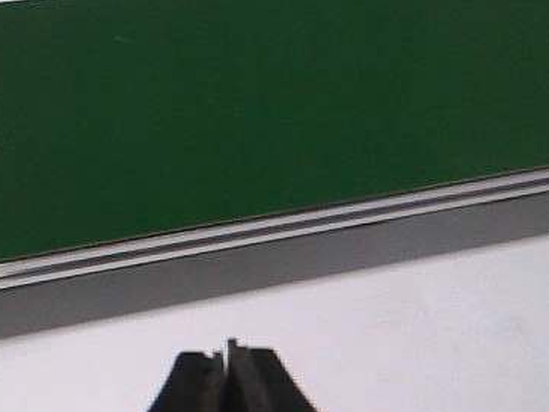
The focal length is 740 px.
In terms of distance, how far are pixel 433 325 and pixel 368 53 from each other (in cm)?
14.4

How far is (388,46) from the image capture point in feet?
1.287

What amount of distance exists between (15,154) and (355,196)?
0.503 ft

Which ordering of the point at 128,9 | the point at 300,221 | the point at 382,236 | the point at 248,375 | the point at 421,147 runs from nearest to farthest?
the point at 248,375
the point at 300,221
the point at 421,147
the point at 128,9
the point at 382,236

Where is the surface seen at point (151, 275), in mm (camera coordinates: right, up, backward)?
(-64, -36, -380)

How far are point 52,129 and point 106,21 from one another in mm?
73

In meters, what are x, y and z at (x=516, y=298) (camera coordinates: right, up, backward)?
(0.128, -0.049, -0.402)

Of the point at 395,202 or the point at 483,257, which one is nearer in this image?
the point at 395,202

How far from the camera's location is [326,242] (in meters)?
0.406

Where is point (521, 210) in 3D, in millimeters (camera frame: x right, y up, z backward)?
(140, -3, -434)

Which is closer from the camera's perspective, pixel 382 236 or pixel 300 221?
pixel 300 221

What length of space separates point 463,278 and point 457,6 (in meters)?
0.147

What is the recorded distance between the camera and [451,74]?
38.6 centimetres

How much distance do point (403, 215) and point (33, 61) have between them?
19.3cm

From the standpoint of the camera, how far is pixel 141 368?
35.1 cm

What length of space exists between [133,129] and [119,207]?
4.4cm

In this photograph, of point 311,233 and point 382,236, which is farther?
point 382,236

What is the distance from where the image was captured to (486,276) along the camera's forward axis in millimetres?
407

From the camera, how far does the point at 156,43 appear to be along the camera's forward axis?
0.372m

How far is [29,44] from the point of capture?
36.0 cm

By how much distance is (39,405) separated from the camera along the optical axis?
1.094 ft

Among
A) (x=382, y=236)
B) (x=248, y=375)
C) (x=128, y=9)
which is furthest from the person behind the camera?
(x=382, y=236)

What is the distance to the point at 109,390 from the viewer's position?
1.125 feet
